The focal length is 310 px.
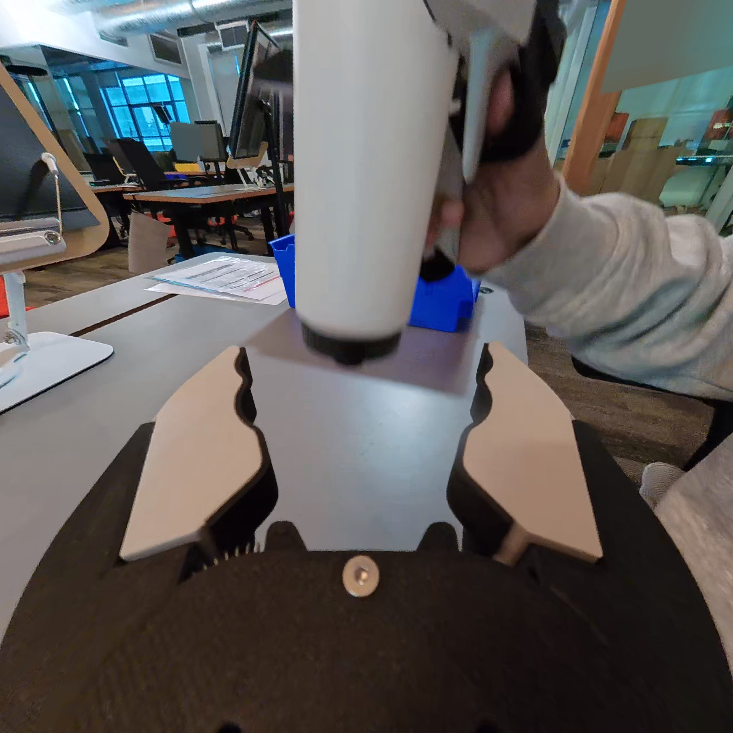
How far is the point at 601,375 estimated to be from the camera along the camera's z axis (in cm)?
32.6

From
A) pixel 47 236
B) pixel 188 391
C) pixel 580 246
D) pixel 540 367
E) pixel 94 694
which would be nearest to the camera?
pixel 94 694

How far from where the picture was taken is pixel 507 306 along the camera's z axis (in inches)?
19.55

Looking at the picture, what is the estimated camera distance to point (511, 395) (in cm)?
9.4

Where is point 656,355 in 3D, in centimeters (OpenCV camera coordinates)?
(23.7, -0.9, 25.2)

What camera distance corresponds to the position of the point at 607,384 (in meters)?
1.51

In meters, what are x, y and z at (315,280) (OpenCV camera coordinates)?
(-0.027, -0.045, 0.159)

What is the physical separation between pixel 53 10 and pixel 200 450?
8189mm

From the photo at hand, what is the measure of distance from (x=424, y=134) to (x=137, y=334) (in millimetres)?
462

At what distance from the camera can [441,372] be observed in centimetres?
34.8

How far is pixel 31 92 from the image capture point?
4.67 metres

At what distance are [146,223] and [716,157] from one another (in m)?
5.88

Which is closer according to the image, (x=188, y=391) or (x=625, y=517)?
(x=625, y=517)

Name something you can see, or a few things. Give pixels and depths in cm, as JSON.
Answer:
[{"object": "blue bin", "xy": [440, 305], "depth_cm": 40.5}, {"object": "grey desk", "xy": [119, 380], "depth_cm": 34.1}]

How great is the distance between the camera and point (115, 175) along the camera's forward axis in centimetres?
418.9

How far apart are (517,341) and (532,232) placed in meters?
0.23

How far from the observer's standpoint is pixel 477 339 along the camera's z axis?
41.0 cm

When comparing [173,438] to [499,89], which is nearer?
[173,438]
